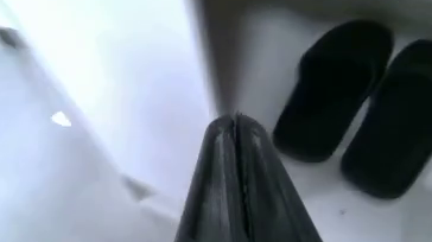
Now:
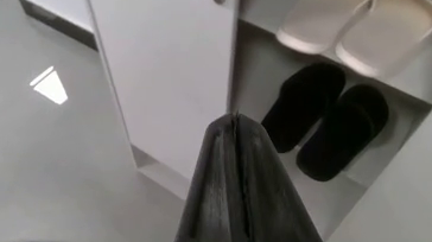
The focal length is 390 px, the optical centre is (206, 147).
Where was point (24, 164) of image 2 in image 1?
[10, 215]
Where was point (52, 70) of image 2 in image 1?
[35, 100]
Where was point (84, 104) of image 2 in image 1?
[73, 134]
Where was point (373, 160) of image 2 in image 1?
out of view
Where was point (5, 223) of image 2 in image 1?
out of view
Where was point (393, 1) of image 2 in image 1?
out of view
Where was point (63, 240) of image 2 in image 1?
out of view
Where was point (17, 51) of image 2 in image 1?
out of view
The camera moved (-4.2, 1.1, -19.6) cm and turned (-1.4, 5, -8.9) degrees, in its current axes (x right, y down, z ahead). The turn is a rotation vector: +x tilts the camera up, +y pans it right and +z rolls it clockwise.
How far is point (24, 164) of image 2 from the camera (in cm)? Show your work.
Match in image 1: (10, 215)
Lens distortion: small
Corrected for the turn = (10, 215) rotated by (1.4, -5, 8.9) degrees = (-42, 173)
Parallax in x = -42 - 24 = -66 px
Pixels from centre = -42 - 206 = -248 px
Depth = (focal length * move right - pixels from centre * move ahead) / parallax = (390 * (-4.2) - (-248) * (-19.6)) / (-66) = (-1638 - 4860.8) / (-66) = -6498.8 / (-66) = 98.5 cm
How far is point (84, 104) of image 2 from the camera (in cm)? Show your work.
Match in image 1: (73, 134)
Lens distortion: small
Corrected for the turn = (73, 134) rotated by (1.4, -5, 8.9) degrees = (38, 100)
Parallax in x = 38 - 84 = -46 px
Pixels from centre = 38 - 206 = -168 px
Depth = (focal length * move right - pixels from centre * move ahead) / parallax = (390 * (-4.2) - (-168) * (-19.6)) / (-46) = (-1638 - 3292.8) / (-46) = -4930.8 / (-46) = 107.2 cm
